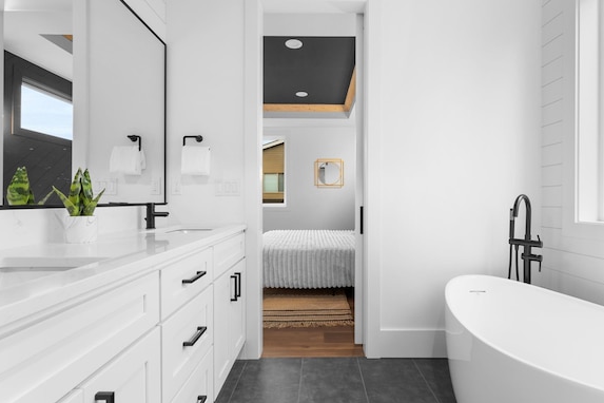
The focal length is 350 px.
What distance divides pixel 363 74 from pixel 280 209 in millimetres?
4233

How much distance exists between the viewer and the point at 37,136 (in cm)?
129

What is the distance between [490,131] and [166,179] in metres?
2.23

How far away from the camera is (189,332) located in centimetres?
133

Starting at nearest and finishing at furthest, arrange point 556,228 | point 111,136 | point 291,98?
point 111,136 < point 556,228 < point 291,98

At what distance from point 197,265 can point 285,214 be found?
5089mm

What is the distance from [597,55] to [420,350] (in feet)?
6.93

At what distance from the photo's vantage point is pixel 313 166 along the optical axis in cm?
652

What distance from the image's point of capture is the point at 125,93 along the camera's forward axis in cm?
192

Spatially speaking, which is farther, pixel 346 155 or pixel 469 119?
pixel 346 155

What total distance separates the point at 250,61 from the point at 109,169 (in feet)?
3.72

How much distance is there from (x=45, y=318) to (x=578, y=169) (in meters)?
2.53

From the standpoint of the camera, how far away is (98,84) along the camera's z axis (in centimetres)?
167

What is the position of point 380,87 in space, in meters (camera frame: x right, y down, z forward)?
(0.53, -0.77, 2.34)

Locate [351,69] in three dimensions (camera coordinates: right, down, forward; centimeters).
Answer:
(61, -161, 423)

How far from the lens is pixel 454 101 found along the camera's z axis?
234cm

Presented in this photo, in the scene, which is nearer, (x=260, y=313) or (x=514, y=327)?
(x=514, y=327)

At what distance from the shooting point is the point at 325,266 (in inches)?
132

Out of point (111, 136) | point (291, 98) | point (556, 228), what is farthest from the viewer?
point (291, 98)

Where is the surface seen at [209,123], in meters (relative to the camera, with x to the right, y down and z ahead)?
(-0.62, -0.52, 2.38)

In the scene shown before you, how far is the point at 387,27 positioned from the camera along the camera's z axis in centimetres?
233

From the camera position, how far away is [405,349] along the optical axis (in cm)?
234

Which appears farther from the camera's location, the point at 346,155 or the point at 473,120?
the point at 346,155
